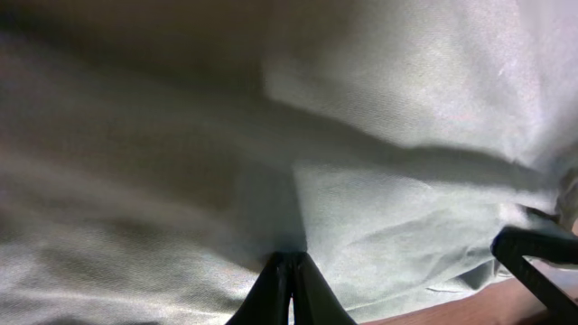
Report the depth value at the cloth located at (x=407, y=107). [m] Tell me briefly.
0.108 m.
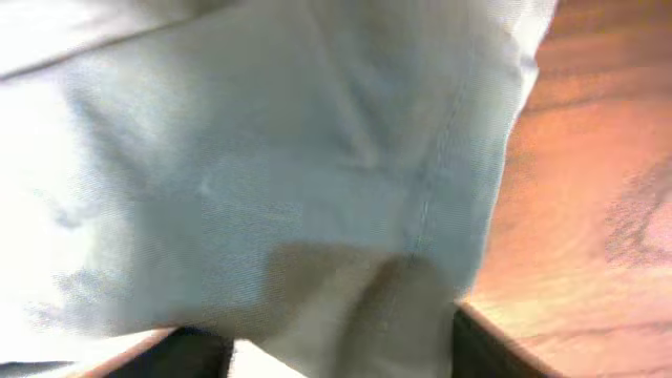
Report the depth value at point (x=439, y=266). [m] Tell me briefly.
0.112 m.
